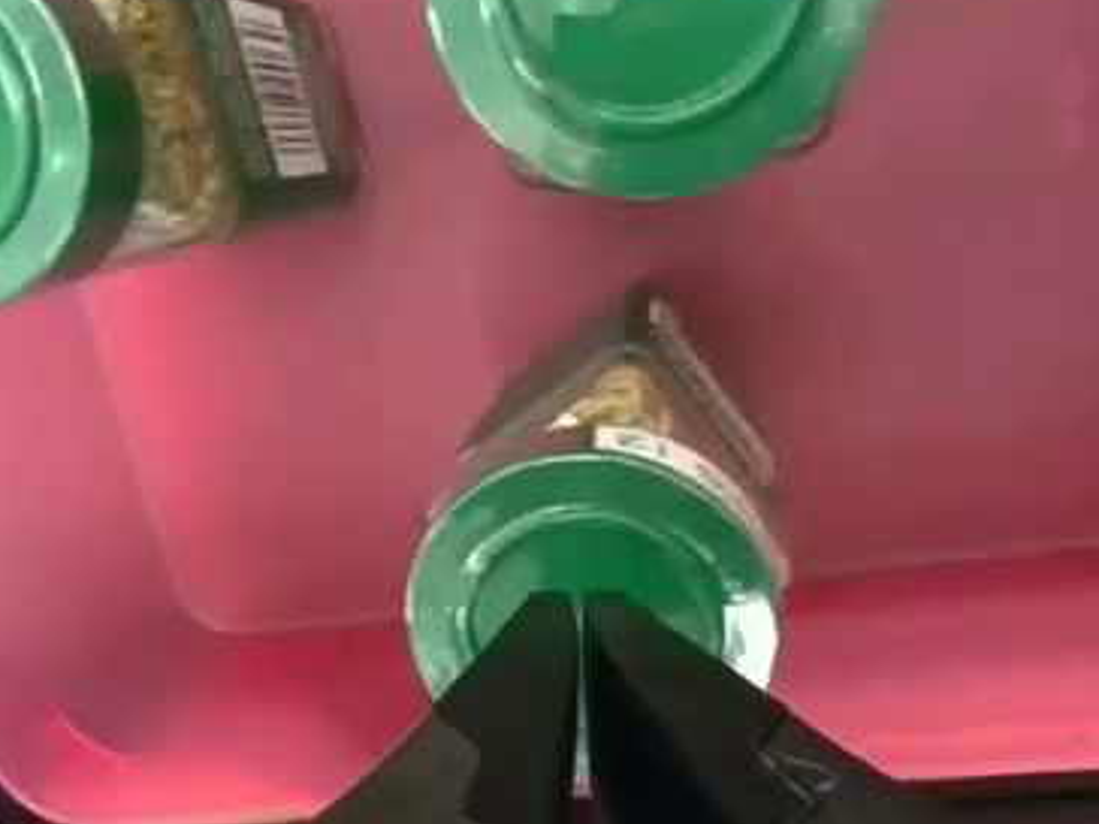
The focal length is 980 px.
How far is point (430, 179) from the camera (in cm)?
21.6
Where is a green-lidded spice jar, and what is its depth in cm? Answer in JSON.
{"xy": [46, 113], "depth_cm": 11.2}
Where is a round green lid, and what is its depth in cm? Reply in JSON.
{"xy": [584, 523], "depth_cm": 11.3}
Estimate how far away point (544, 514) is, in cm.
11.4
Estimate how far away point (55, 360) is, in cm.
23.0
